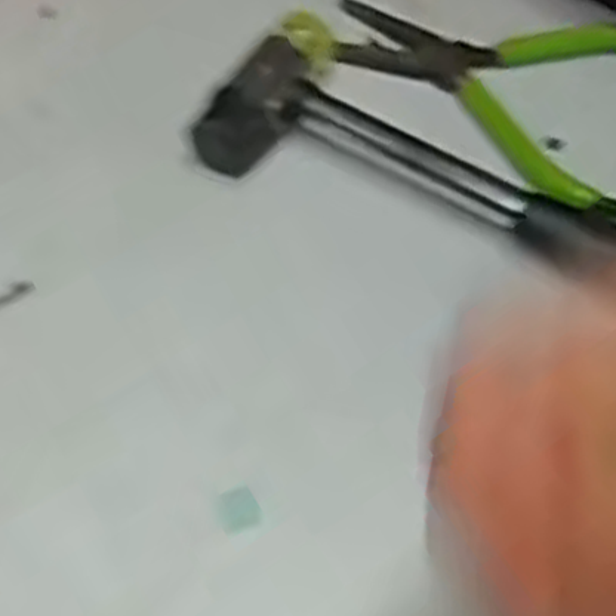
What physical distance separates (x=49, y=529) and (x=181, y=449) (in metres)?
0.042

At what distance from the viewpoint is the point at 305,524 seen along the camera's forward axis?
0.294 metres

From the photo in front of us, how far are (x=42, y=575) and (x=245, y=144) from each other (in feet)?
0.483

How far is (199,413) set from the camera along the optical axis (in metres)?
0.306

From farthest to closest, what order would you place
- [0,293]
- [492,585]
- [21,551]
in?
1. [0,293]
2. [21,551]
3. [492,585]

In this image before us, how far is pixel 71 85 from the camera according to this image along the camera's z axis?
1.232ft

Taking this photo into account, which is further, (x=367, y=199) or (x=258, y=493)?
(x=367, y=199)

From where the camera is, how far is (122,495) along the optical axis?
0.971ft

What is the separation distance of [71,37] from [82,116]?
0.040 metres

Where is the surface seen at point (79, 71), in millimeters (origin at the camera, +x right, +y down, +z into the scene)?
(-79, -82, 380)

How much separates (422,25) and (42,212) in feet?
0.490

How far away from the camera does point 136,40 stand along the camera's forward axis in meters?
0.388

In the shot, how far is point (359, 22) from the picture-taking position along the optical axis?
396 millimetres

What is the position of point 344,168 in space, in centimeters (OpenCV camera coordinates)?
(1.1, -4.4, 34.7)

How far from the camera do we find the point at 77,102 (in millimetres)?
370

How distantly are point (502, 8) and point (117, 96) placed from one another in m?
0.139

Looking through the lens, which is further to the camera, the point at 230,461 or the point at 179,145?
the point at 179,145

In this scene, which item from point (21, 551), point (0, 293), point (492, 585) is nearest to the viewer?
point (492, 585)

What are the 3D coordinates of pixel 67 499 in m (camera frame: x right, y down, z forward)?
(-0.066, 0.052, 0.295)

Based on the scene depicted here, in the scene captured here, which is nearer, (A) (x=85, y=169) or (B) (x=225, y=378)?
(B) (x=225, y=378)

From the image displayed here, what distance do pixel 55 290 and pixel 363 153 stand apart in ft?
0.345

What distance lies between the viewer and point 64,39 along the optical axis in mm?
390

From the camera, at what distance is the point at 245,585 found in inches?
11.27
